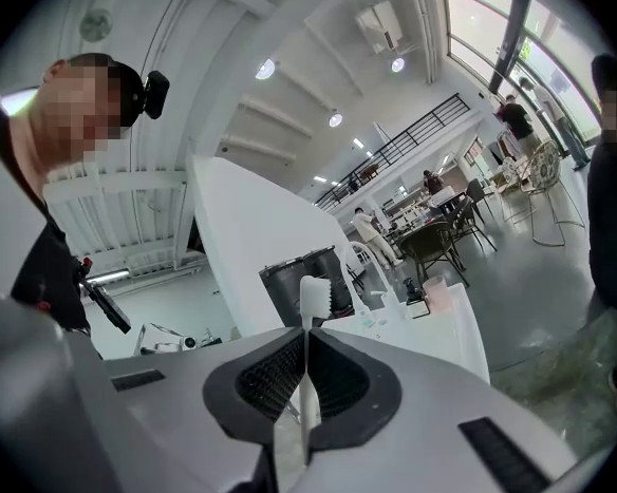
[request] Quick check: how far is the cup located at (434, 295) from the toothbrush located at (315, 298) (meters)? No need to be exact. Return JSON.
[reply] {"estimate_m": 0.55}
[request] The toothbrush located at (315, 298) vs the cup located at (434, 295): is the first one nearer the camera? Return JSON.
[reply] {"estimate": true}
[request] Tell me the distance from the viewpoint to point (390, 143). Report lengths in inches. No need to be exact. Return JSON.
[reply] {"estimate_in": 174}
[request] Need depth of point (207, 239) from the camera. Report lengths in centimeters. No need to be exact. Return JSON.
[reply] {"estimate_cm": 126}
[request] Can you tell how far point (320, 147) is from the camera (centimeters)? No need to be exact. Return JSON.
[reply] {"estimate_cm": 528}
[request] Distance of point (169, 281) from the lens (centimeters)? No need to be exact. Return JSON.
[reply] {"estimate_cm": 308}
